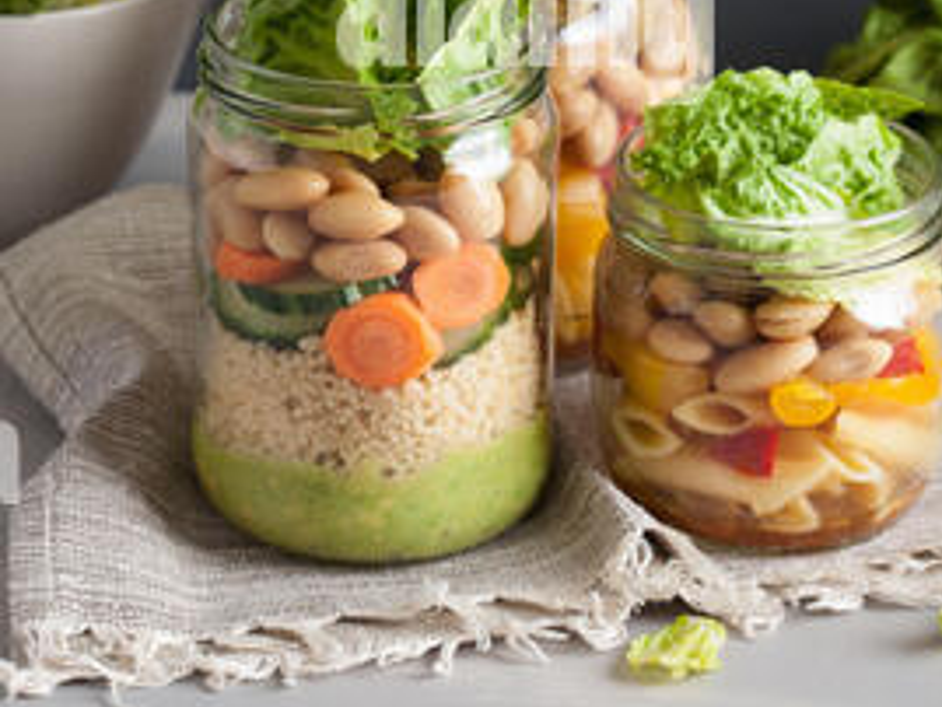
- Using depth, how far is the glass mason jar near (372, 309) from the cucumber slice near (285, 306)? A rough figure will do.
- 23 mm
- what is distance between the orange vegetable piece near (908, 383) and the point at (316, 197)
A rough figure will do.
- 152 mm
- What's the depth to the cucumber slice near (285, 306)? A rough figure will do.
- 810 mm
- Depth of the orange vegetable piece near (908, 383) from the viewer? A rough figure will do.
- 831 mm
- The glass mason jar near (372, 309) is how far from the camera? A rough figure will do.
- 801 mm
